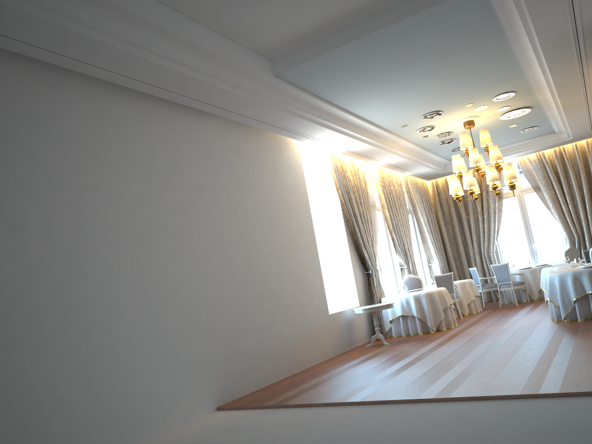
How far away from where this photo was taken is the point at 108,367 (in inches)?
213

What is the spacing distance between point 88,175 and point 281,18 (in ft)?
9.64

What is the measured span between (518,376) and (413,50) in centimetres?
447

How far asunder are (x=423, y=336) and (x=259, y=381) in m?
4.05

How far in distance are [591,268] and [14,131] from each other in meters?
8.63

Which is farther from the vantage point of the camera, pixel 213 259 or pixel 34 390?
pixel 213 259

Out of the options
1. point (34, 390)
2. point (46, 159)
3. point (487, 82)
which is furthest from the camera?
point (487, 82)

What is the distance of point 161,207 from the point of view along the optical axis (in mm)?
6563

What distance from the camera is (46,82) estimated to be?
552 cm

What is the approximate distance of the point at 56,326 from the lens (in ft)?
16.5

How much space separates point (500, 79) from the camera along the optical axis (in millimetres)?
9009

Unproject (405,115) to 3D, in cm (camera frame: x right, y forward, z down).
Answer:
(216, 1011, -210)

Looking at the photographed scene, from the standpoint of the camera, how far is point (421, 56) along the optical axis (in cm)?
747

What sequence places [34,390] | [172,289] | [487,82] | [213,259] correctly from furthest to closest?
[487,82] > [213,259] > [172,289] > [34,390]

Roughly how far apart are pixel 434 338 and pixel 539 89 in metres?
5.15

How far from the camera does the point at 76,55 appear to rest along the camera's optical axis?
5307mm

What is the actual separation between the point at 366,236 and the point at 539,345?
495cm

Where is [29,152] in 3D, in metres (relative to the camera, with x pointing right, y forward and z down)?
(-2.69, 5.18, -0.70)

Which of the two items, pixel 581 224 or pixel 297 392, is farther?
pixel 581 224

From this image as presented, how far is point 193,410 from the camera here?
6286 mm

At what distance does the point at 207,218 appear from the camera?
7.29 metres

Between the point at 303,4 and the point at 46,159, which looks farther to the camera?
the point at 303,4

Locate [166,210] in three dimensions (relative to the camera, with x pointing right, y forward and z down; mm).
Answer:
(-1677, 6625, -146)
